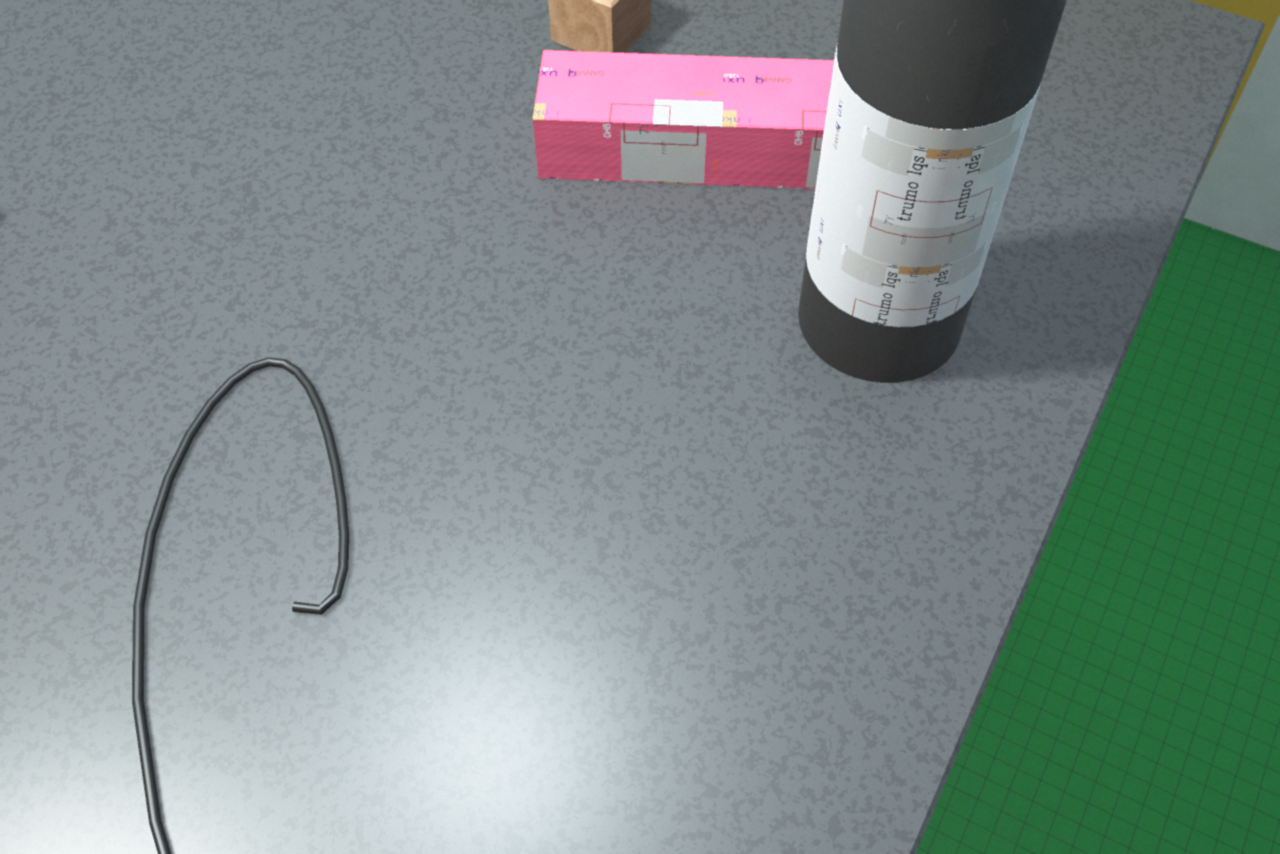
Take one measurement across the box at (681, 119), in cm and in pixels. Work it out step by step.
Actual span ~ 6.3 cm
Endpoints: (679, 183), (684, 55)
Span in the image = sqrt((684 - 679)**2 + (183 - 55)**2) = 128 px
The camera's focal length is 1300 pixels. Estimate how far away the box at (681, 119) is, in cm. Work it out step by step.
Depth = focal length * actual span / span in the image = 1300 * 6.3 / 128 = 64.0 cm
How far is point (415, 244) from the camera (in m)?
0.64
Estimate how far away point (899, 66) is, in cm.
44.8
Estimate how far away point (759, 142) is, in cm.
63.1
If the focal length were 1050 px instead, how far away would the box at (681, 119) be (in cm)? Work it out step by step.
Depth = focal length * actual span / span in the image = 1050 * 6.3 / 128 = 51.7 cm
